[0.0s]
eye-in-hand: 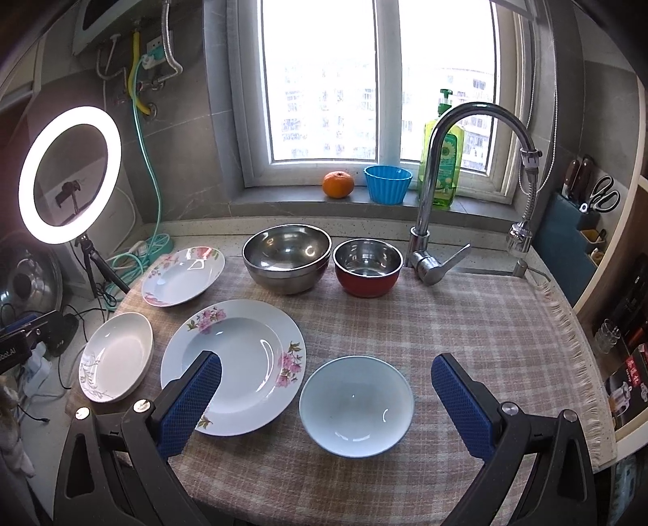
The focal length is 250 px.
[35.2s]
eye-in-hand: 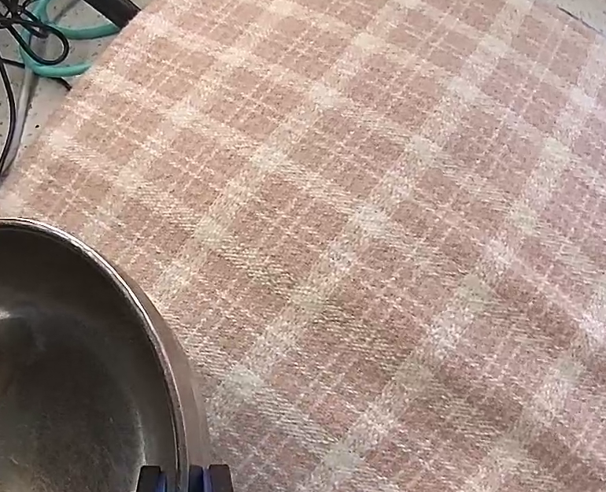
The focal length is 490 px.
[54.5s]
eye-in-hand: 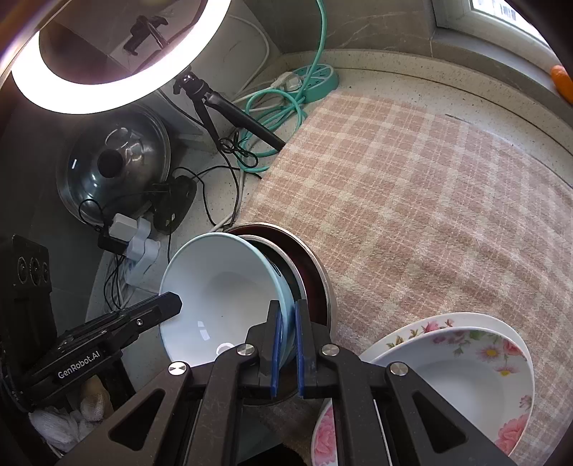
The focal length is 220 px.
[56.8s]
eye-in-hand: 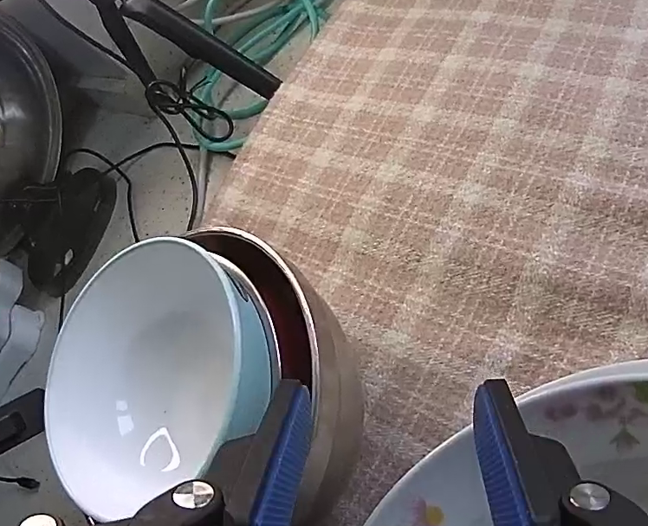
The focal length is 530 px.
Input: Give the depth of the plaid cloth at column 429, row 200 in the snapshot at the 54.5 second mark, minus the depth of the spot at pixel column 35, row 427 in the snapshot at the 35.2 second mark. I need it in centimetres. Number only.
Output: 4.7
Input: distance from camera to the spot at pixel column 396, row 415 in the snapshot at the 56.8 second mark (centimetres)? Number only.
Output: 22.3
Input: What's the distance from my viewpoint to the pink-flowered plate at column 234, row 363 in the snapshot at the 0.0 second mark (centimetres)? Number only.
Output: 30.8
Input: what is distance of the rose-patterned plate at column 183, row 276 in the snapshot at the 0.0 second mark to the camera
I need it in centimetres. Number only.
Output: 45.7
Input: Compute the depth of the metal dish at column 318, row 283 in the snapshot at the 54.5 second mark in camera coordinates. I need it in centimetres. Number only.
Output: 14.2
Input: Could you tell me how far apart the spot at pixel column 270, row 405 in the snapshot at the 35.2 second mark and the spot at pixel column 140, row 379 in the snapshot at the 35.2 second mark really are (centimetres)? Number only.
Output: 5.6
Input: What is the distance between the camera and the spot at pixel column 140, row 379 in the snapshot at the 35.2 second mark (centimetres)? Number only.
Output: 13.4
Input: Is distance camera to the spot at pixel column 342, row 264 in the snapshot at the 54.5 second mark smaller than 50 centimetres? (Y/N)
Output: Y
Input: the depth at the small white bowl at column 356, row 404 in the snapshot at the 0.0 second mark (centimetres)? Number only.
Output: 24.4
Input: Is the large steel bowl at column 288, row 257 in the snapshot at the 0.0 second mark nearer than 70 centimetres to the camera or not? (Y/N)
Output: Y
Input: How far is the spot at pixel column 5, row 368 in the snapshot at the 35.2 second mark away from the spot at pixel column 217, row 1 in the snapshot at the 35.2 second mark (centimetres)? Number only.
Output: 20.7
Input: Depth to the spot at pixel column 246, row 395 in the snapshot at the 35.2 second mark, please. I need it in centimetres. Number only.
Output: 17.3
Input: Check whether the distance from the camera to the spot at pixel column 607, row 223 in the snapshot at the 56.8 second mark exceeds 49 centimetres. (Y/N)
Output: N
